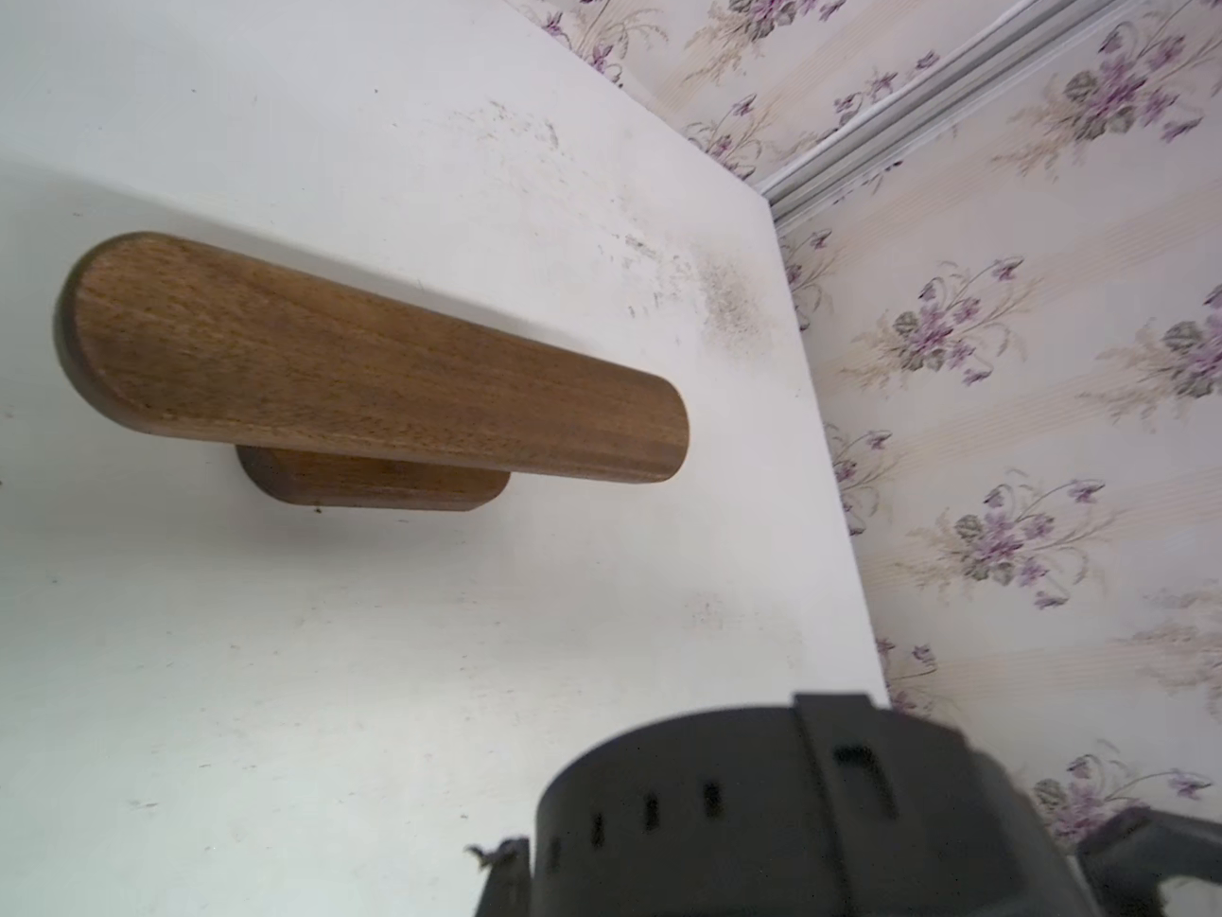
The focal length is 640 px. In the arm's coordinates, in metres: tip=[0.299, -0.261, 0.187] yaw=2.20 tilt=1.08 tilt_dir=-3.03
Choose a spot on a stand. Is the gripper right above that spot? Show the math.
Stand: pixel (370, 374)
Spot straight below the gripper: (194, 833)
Offset right in the image ≈ 0.001 m
Offset up in the image ≈ 0.127 m
Image right, in the arm's axes = (cos(yaw), sin(yaw)) = (cos(2.20), sin(2.20)) = (-0.589, 0.808)
Image up, in the arm's axes = (-sin(yaw), cos(yaw)) = (-0.808, -0.589)
Move = offset right × image right + offset up × image up = 0.001 × (-0.589, 0.808) + 0.127 × (-0.808, -0.589) = (-0.103, -0.074) m
Target = tip + move = (0.299, -0.261) + (-0.103, -0.074) = (0.196, -0.335) m
Length of the move = √((-0.103)² + (-0.074)²) = 0.127 m
Lined up (within 0.02 m)? 0.127 ≥ 0.02, so no
